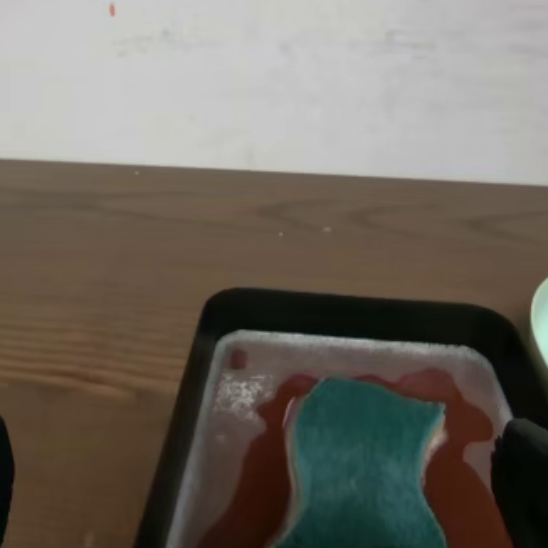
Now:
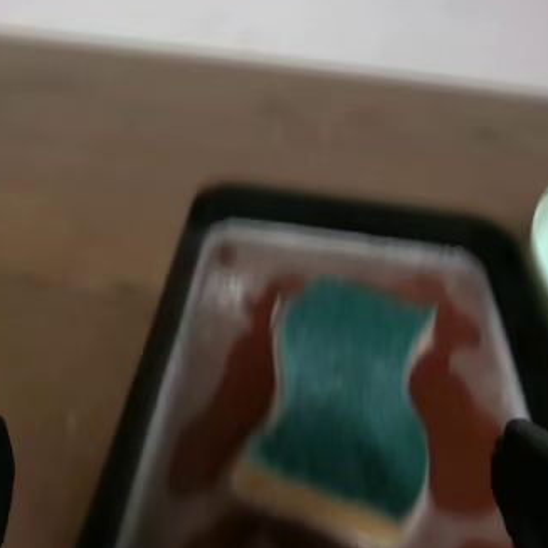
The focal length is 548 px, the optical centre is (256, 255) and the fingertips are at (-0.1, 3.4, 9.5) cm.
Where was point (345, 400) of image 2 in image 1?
[360, 502]
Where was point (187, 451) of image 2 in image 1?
out of view
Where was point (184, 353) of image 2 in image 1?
[199, 462]
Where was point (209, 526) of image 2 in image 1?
out of view
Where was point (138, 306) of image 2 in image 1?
[155, 414]
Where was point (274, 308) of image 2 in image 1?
[286, 409]
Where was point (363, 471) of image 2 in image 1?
out of view
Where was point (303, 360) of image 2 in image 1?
[316, 461]
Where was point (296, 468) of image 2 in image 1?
out of view
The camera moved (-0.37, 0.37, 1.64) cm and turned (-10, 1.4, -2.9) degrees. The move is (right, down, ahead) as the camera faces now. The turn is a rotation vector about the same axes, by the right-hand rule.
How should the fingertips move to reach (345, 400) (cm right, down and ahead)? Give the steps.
Same point in image 1: (360, 502)
Lens distortion: small
With the camera's turn undone = (360, 502) rotated by (10, -1.4, 2.9) degrees = (331, 398)
Shift in x = 331 - 345 = -14 px
Pixels from centre = 331 - 256 = 75 px
Depth = (focal length · move right - pixels from centre · move ahead) / shift = (548 · (-0.37) - 75 · 1.64) / (-14) = (-202.76 - 123) / (-14) = -325.76 / (-14) = 23.3 cm
Right of the camera = (x - centre x) · depth / focal length = (345 - 256) · 23.3 / 548 = 3.8 cm
Down from the camera = (y - centre y) · depth / focal length = (400 - 255) · 23.3 / 548 = 6.2 cm
Offset = (right, down, depth) - fingertips = (3.8, 6.2, 23.3) - (-0.1, 3.4, 9.5) = (3.9, 2.8, 13.8) cm
Would the fingertips close on that exact spot? no
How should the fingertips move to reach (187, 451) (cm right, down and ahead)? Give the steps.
Same point in image 1: out of view, so can't triangulate
Depth by eye ≈ 23.7 cm
Right of the camera = (x - centre x) · depth / focal length = (187 - 256) · 23.7 / 548 = -3.0 cm
Down from the camera = (y - centre y) · depth / focal length = (451 - 255) · 23.7 / 548 = 8.5 cm
Offset = (right, down, depth) - fingertips = (-3.0, 8.5, 23.7) - (-0.1, 3.4, 9.5) = (-2.9, 5.1, 14.2) cm
Would the fingertips close on that exact spot? no
